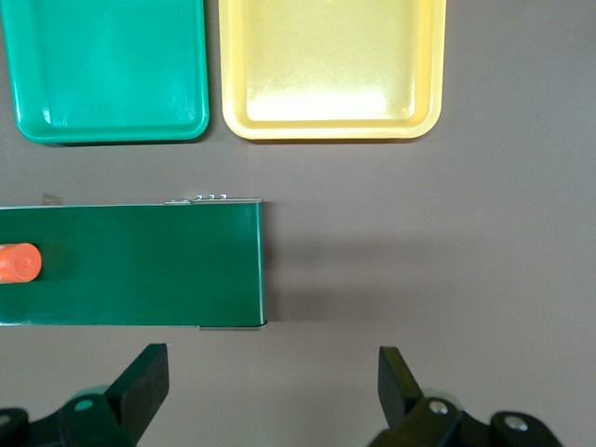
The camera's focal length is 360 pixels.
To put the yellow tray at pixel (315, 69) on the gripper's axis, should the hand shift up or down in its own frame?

up

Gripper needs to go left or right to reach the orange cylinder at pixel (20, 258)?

left

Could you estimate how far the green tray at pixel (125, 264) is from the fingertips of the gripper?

33.6 cm

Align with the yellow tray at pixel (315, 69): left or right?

right

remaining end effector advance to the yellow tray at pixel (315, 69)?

32.0 cm

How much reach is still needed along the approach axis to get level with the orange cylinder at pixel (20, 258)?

25.2 cm

